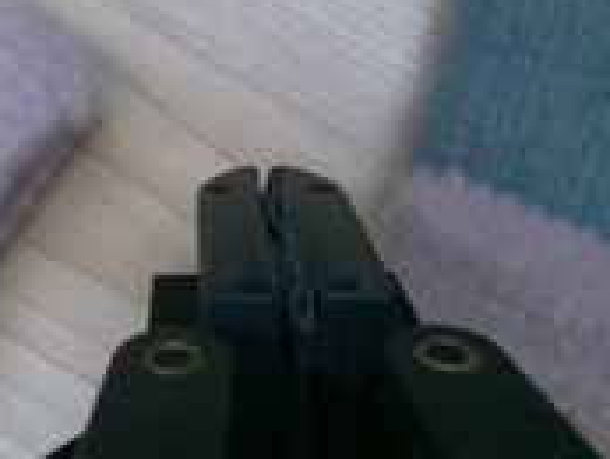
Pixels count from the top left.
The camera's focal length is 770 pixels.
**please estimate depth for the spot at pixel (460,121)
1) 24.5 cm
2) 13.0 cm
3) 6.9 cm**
2) 13.0 cm

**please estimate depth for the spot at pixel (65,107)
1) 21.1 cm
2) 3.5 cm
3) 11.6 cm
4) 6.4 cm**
3) 11.6 cm

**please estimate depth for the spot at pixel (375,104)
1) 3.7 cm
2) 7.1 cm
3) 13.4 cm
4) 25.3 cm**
3) 13.4 cm

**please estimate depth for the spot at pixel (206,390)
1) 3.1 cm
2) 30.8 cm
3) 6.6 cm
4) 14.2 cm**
3) 6.6 cm

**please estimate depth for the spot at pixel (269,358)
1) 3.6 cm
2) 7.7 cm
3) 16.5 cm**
2) 7.7 cm

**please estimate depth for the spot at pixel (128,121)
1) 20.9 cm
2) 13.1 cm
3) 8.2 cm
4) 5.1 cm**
2) 13.1 cm

